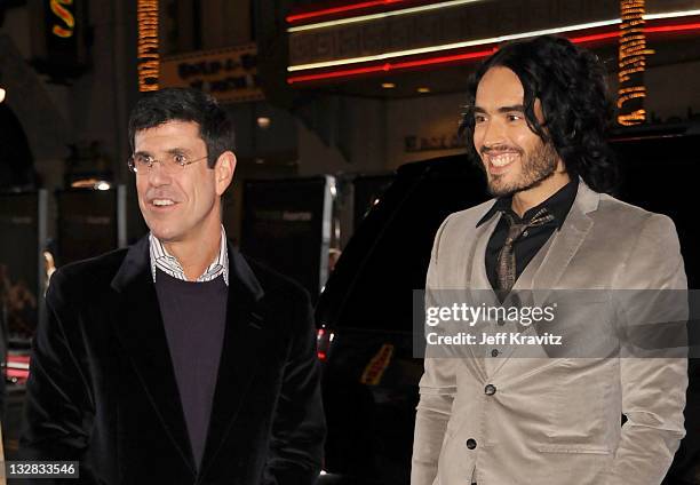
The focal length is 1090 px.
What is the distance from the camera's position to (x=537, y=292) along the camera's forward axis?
2629mm

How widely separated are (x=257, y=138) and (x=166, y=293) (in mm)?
20907

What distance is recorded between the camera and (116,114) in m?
25.6

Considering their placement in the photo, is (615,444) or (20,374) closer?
(615,444)

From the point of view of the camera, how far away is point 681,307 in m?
2.57

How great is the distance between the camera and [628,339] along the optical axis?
2537mm

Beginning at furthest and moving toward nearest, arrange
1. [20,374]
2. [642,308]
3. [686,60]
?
[686,60] > [20,374] > [642,308]

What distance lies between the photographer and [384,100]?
21078 millimetres

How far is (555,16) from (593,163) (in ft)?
43.3

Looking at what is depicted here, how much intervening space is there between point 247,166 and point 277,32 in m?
6.09

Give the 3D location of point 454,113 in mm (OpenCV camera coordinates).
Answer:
(1884, -2316, 19656)

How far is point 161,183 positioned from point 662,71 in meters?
15.3

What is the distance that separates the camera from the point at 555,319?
8.57ft

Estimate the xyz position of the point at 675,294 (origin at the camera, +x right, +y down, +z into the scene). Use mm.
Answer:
(761, 122, 2555)

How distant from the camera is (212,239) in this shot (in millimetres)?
2578

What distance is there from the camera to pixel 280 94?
66.7 feet

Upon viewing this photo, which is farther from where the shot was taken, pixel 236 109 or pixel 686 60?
pixel 236 109

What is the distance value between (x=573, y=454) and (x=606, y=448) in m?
0.08

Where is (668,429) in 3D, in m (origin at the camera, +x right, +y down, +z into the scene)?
(0.73, 0.43, 2.49)

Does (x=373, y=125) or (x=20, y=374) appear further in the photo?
(x=373, y=125)

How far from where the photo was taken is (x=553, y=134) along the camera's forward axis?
8.68 feet

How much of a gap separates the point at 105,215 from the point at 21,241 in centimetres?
114

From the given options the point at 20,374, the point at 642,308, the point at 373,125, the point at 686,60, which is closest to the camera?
the point at 642,308
